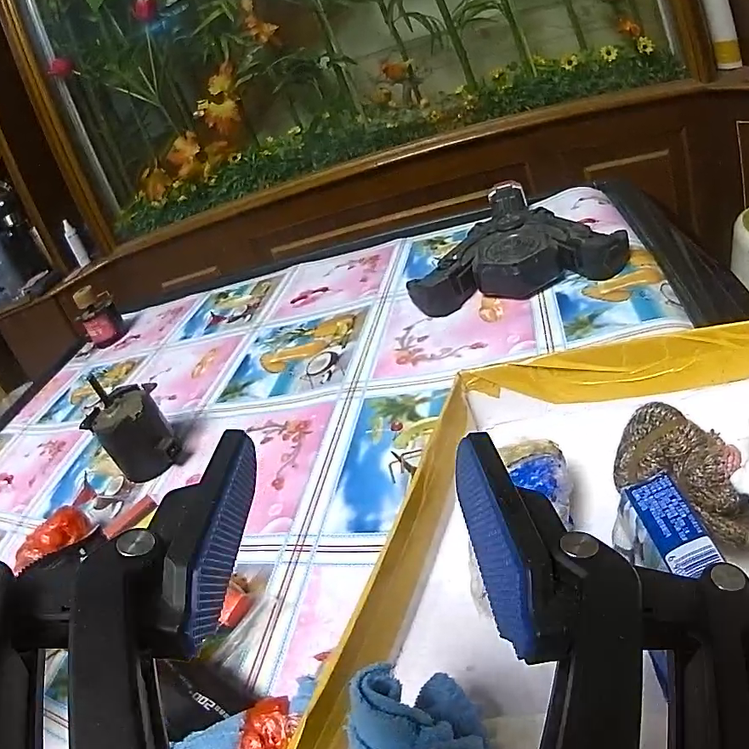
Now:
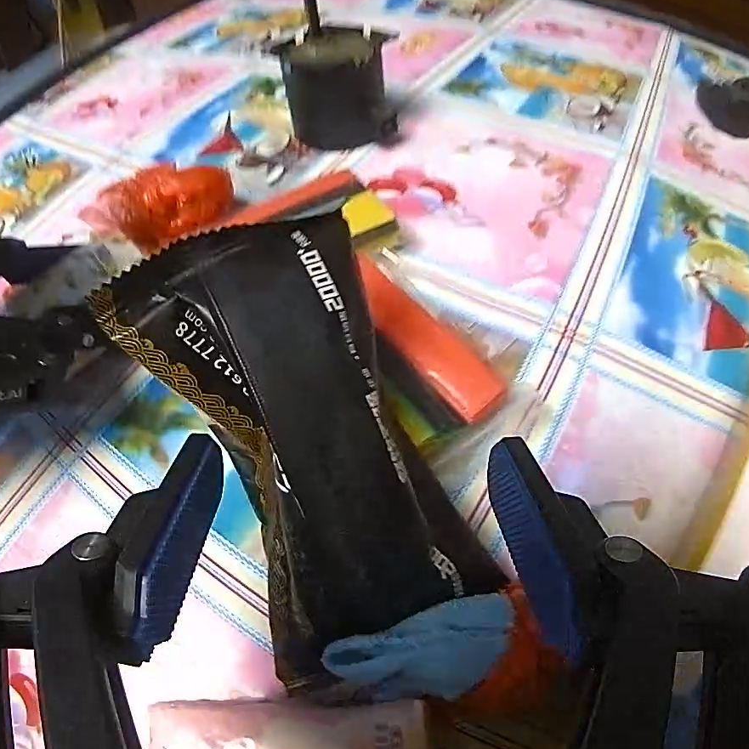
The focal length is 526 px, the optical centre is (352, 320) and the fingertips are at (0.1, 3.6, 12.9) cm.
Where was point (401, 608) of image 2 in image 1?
[184, 728]
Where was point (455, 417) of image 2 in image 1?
[218, 625]
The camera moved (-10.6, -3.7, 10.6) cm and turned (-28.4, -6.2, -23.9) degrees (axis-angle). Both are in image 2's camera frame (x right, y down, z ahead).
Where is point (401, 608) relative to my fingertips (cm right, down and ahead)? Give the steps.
Match in image 1: (184, 728)
Lens distortion: too large to triangulate
Depth: about 11.7 cm
Right of the camera: about 1.2 cm
Down from the camera: about 7.2 cm
Offset = (right, down, depth) - fingertips = (1.2, 7.2, 11.7) - (0.1, 3.6, 12.9) = (1.1, 3.6, -1.2) cm
Is that point where the fingertips would close? no
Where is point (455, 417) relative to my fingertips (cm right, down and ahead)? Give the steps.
Match in image 1: (218, 625)
Lens distortion: too large to triangulate
Depth: about 16.7 cm
Right of the camera = (x - centre x) * depth / focal length = (455 - 352) * 16.7 / 526 = 3.3 cm
Down from the camera = (y - centre y) * depth / focal length = (417 - 320) * 16.7 / 526 = 3.1 cm
Offset = (right, down, depth) - fingertips = (3.3, 3.1, 16.7) - (0.1, 3.6, 12.9) = (3.2, -0.5, 3.8) cm
Is that point where the fingertips would close? no
